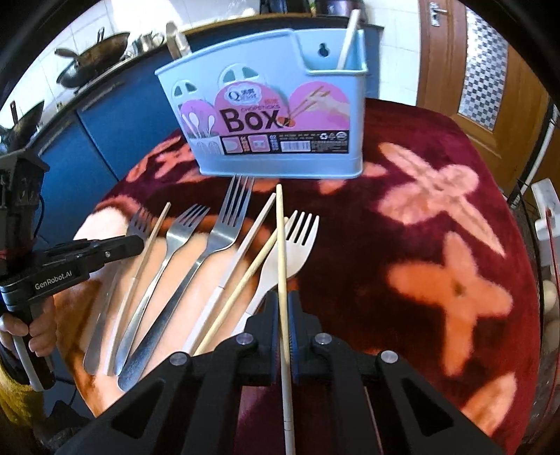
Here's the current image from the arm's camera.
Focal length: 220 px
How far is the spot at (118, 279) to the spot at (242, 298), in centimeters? 13.0
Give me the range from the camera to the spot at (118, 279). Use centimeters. 15.7
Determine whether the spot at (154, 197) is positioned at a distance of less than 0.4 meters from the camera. Yes
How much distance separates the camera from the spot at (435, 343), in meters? 0.092
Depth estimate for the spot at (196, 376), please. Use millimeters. 64
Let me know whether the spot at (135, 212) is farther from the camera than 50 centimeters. No
